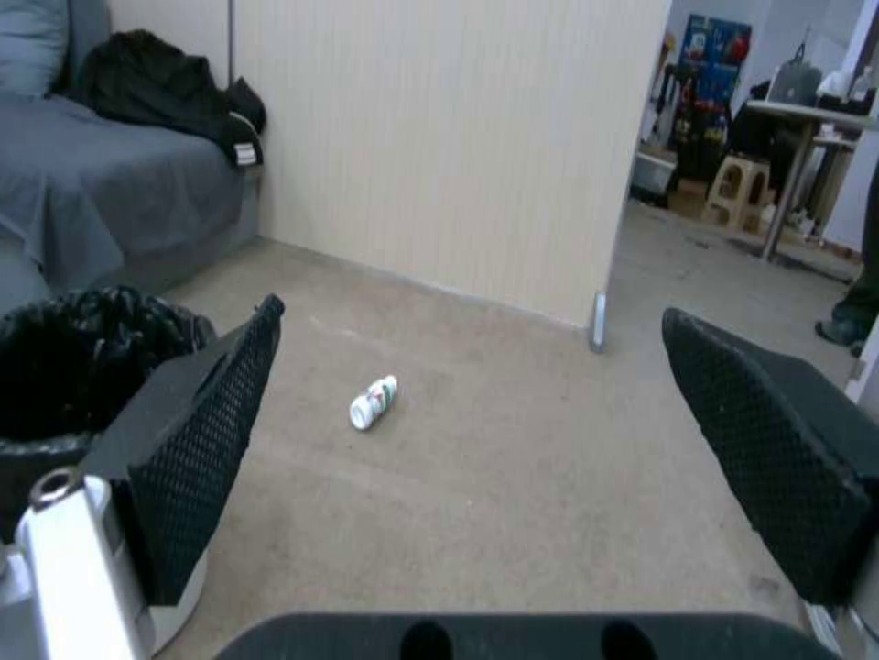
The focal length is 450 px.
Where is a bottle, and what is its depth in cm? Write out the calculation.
Pixel: (372, 401)
Edge pixels: (351, 424), (397, 378)
Size in the image = sqrt((397 - 351)^2 + (424 - 378)^2) = 65 px
Real size ≈ 13.4 cm
Distance from the camera = focal length * real size / size in the image = 450 * 13.4 / 65 = 92.8 cm
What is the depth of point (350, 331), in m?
1.218
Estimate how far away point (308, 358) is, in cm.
107.4
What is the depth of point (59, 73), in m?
1.365
